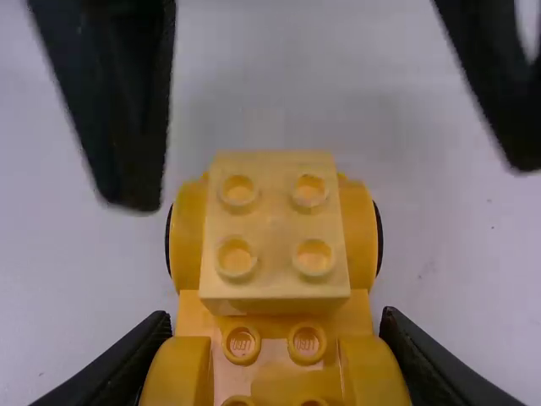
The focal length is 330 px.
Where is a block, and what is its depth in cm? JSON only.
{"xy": [275, 260], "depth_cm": 7.3}
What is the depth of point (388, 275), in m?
0.113
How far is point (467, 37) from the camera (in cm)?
6.8
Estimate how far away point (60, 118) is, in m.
0.158
